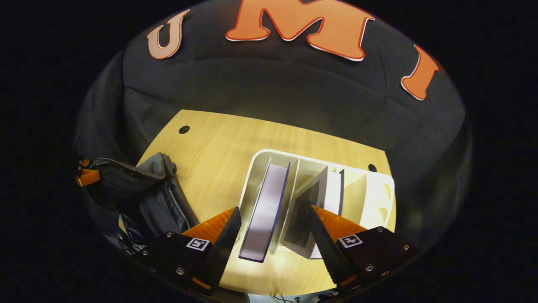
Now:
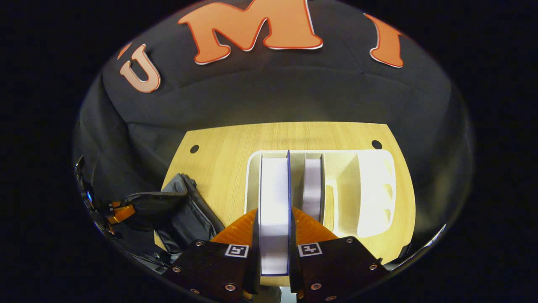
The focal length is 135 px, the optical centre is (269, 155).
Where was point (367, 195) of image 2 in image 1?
[365, 215]
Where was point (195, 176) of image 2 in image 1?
[177, 160]
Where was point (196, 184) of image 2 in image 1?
[176, 169]
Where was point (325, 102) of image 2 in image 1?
[337, 115]
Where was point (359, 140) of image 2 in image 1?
[357, 161]
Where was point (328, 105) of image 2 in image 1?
[339, 119]
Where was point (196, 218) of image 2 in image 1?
[169, 209]
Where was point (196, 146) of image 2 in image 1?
[187, 127]
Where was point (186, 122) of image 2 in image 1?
[184, 99]
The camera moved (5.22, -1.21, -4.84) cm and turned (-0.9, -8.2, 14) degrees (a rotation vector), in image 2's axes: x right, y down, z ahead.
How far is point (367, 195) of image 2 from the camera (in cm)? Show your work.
Same point in image 1: (365, 215)
Lens distortion: too large to triangulate
Depth: about 22.9 cm
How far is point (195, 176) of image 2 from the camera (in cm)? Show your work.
Same point in image 1: (177, 160)
Lens distortion: too large to triangulate
Depth: about 54.1 cm
